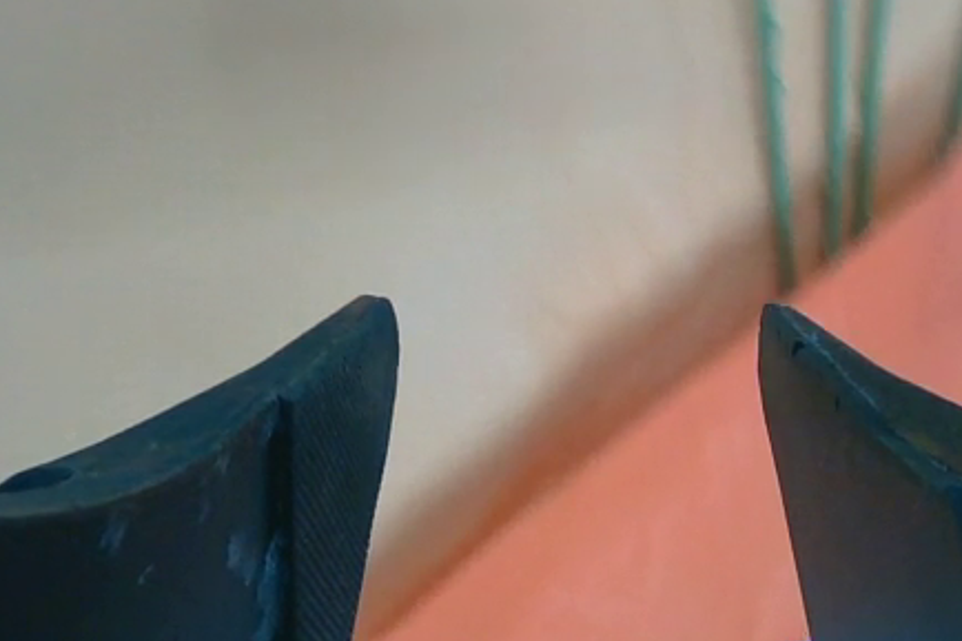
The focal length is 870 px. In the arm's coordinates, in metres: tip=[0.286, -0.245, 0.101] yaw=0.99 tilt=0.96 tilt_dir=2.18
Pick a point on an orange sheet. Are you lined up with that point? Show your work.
Orange sheet: pixel (652, 560)
Spot straight below the gripper: (421, 277)
Offset right in the image ≈ 0.074 m
Offset up in the image ≈ -0.089 m
Image right, in the arm's axes = (cos(yaw), sin(yaw)) = (cos(0.99), sin(0.99)) = (0.549, 0.836)
Image up, in the arm's axes = (-sin(yaw), cos(yaw)) = (-0.836, 0.549)
Move = offset right · image right + offset up · image up = 0.074 · (0.549, 0.836) + (-0.089) · (-0.836, 0.549) = (0.115, 0.013) m
Goal = tip + move = (0.286, -0.245) + (0.115, 0.013) = (0.401, -0.232) m
Distance to move = √(0.115² + 0.013²) = 0.116 m
Lined up (within 0.02 m)? 0.116 ≥ 0.02, so no
